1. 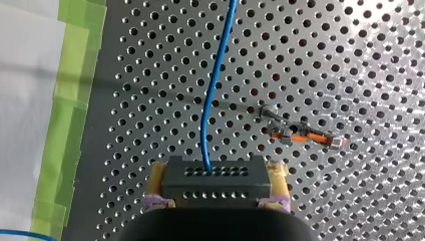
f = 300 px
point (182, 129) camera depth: 0.34 m
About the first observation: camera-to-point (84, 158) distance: 0.35 m
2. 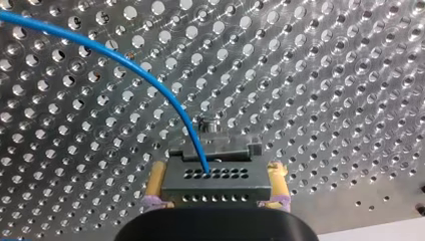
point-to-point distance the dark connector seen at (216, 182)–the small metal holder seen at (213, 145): 0.02 m
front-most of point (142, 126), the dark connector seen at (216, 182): the dark connector seen at (216, 182)
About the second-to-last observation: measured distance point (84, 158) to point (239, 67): 0.20 m
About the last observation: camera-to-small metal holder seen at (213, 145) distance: 0.14 m
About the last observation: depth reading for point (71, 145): 0.26 m
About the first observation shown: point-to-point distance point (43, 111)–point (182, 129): 0.16 m
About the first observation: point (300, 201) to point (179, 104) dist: 0.18 m
